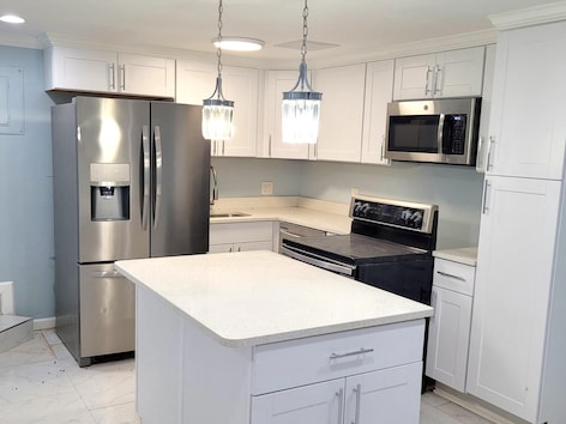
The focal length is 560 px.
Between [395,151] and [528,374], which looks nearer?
[528,374]

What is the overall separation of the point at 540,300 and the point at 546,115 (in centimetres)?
91

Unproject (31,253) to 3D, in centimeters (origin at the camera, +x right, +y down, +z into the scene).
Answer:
(-188, 31, 415)

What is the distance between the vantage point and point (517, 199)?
291 centimetres

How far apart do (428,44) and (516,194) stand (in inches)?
47.2

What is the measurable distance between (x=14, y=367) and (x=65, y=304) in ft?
1.73

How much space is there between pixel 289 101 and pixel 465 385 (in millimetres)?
2080

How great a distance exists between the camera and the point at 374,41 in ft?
12.1

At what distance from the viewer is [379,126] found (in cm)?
401

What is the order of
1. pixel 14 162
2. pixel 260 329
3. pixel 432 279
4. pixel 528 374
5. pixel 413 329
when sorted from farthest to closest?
pixel 14 162 > pixel 432 279 > pixel 528 374 > pixel 413 329 > pixel 260 329

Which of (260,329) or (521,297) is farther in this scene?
(521,297)

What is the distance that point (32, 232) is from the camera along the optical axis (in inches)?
163

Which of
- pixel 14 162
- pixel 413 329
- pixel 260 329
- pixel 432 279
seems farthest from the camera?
pixel 14 162

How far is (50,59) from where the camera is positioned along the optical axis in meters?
3.83

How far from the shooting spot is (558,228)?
9.01 feet

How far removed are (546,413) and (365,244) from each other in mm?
1373

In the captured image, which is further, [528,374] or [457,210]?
[457,210]

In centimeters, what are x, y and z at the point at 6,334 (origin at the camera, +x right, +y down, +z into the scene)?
(-190, 85, 380)

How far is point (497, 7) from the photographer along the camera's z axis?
276 cm

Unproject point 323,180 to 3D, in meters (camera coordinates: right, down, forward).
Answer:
(0.36, -0.29, 5.11)

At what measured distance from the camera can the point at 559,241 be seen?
2.76 meters

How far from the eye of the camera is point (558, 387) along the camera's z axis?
9.53ft

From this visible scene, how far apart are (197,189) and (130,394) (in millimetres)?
1423
